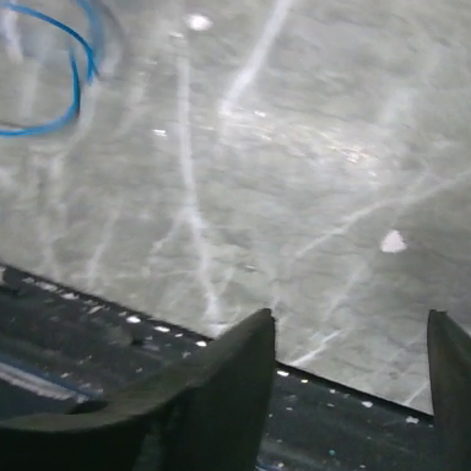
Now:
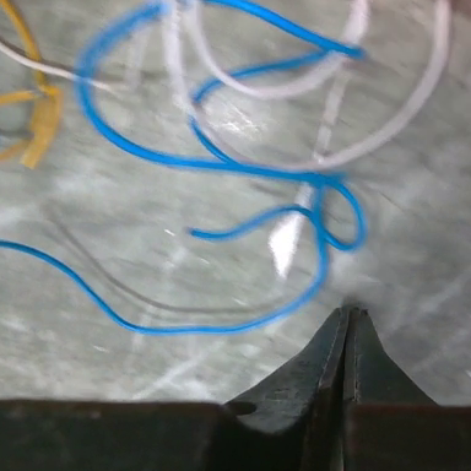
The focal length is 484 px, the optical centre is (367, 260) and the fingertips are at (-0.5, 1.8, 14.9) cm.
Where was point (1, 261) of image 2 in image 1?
out of view
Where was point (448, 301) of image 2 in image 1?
[118, 62]
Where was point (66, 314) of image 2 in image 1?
out of view
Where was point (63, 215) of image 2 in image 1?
out of view
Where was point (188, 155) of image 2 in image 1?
out of view
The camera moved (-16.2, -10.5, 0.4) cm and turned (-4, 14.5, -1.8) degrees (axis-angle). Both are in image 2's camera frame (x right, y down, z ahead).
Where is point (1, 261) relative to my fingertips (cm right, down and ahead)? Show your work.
In image 1: out of view, so can't triangulate
Estimated depth ≈ 15.0 cm
Right of the camera ≈ -11.5 cm
Down from the camera ≈ 0.1 cm
Offset = (right, down, depth) − fingertips = (-11.5, 0.1, 15.0) − (-0.5, 1.8, 14.9) = (-11.0, -1.7, 0.1) cm
Between the fingers? no
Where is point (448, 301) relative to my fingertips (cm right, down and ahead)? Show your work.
In image 1: (118, 62)
Lens distortion: small
Without the rotation = (118, 62) rotated by (4, -14.5, 1.8) degrees = (-70, -34)
Shift in x = -70 − 448 = -518 px
Pixels from centre = -70 − 367 = -437 px
Depth = (focal length × move right − pixels from centre × move ahead) ÷ shift = (484 × (-16.2) − (-437) × 0.4) ÷ (-518) = (-7840.8 − (-174.8)) ÷ (-518) = -7666 ÷ (-518) = 14.8 cm
Right of the camera = (x − centre x) × depth ÷ focal length = (448 − 367) × 14.8 ÷ 484 = 2.5 cm
Down from the camera = (y − centre y) × depth ÷ focal length = (301 − 260) × 14.8 ÷ 484 = 1.3 cm
Offset = (right, down, depth) − fingertips = (2.5, 1.3, 14.8) − (-0.5, 1.8, 14.9) = (3.0, -0.5, -0.1) cm
Between the fingers? maybe
